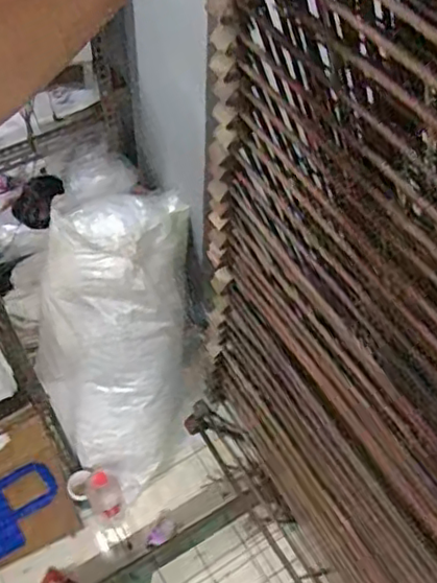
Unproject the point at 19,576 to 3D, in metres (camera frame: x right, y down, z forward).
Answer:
(-0.525, 0.748, 1.683)

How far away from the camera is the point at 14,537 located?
1.731 meters

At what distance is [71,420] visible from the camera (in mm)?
1727

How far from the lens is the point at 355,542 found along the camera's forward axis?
1636 millimetres

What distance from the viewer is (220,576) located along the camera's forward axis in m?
1.669

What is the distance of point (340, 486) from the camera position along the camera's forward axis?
1655 mm

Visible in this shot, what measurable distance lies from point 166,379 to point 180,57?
89.1 centimetres

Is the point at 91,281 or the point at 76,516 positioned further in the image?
the point at 76,516

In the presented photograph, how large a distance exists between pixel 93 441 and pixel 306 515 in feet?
1.960

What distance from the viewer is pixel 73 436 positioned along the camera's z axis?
1746mm

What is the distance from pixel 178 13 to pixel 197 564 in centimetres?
143.3

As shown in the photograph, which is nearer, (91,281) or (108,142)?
(91,281)

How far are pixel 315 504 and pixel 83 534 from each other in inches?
25.03

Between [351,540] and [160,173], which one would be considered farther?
[160,173]

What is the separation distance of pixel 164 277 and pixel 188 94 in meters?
0.522

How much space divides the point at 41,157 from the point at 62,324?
0.467 meters

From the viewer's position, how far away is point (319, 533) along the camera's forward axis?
5.483ft

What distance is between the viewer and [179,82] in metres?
1.787

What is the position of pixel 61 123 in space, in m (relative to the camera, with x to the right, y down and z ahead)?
(-0.418, -0.445, 1.688)

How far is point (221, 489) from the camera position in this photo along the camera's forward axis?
180.5cm

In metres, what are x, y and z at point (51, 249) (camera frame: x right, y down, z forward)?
(-0.521, -0.132, 1.986)
